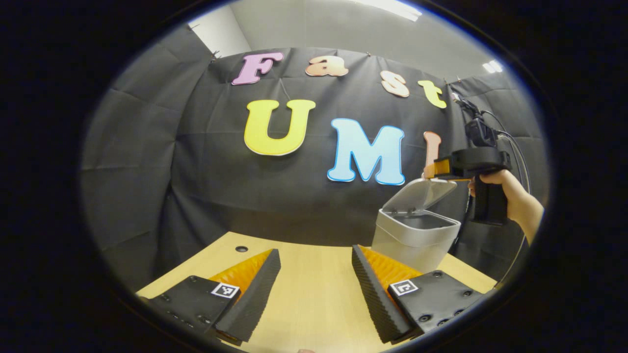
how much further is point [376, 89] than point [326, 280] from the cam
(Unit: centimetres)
28.7 centimeters
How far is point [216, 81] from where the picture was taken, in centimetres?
71.6 centimeters
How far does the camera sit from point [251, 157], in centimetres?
73.9 centimeters
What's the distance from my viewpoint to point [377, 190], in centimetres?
75.9 centimeters
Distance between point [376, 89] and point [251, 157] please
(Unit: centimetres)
85.2 centimeters
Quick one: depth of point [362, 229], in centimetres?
76.7 centimeters
